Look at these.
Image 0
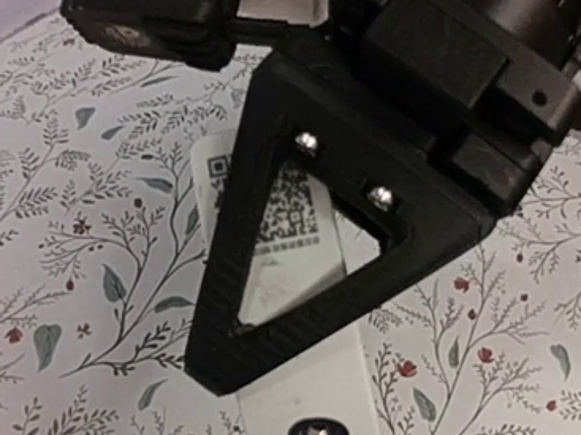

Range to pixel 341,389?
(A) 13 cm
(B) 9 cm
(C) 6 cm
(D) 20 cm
(A)
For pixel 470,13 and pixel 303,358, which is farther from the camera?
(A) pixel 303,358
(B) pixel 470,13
(A)
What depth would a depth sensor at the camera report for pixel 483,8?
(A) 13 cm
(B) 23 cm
(A)
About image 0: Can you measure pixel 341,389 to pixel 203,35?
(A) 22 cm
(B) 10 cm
(B)
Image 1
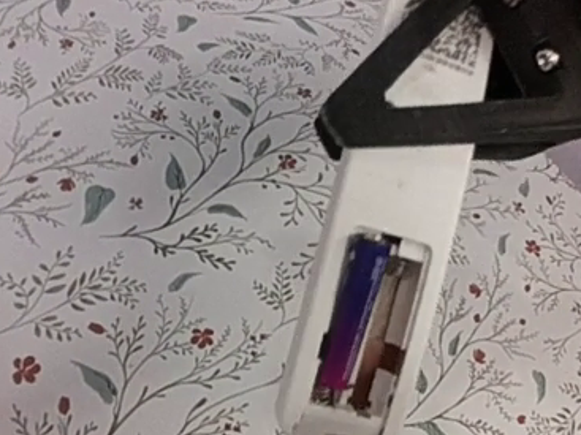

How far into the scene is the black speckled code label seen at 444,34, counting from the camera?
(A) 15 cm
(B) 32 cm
(A)
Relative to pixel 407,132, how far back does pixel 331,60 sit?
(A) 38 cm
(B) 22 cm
(A)
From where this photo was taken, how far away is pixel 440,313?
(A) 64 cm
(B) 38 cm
(B)
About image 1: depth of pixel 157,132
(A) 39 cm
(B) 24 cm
(A)
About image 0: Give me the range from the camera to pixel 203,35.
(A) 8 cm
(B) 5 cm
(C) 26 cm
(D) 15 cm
(D)
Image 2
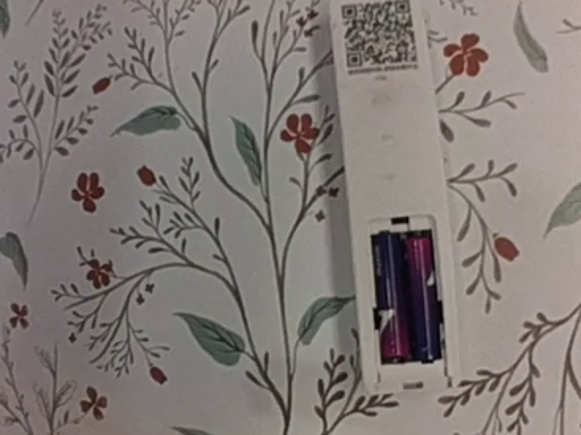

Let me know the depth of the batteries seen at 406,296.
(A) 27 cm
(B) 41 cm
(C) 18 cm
(C)
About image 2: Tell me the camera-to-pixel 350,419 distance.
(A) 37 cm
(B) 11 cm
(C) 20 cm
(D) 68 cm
(C)
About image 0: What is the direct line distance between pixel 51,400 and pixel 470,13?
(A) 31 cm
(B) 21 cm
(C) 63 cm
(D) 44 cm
(A)
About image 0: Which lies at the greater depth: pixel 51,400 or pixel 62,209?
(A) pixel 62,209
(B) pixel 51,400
(A)
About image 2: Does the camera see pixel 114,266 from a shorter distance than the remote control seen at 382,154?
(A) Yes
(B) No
(B)
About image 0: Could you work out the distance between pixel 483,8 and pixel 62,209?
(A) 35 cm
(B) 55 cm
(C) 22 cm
(A)
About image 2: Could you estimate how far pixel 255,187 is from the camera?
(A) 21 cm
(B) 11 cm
(A)
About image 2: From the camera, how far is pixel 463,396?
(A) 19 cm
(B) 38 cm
(A)
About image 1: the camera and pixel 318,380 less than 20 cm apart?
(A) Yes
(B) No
(A)
